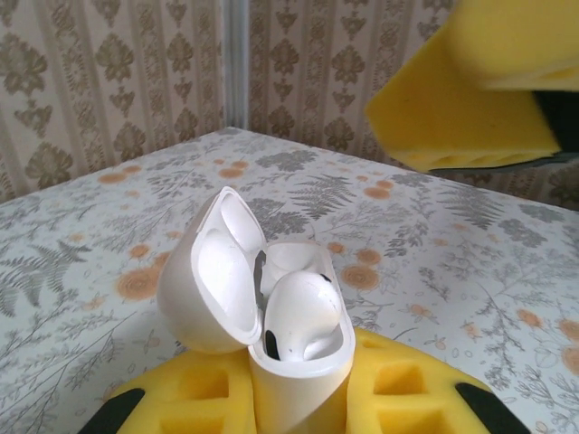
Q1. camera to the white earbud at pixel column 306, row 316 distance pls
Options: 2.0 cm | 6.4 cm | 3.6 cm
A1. 6.4 cm

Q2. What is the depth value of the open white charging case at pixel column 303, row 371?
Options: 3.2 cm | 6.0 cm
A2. 6.0 cm

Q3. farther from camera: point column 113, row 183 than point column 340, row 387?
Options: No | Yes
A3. Yes

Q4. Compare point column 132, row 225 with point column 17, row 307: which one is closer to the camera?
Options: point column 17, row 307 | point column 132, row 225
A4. point column 17, row 307

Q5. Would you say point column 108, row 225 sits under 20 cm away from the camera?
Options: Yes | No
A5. No

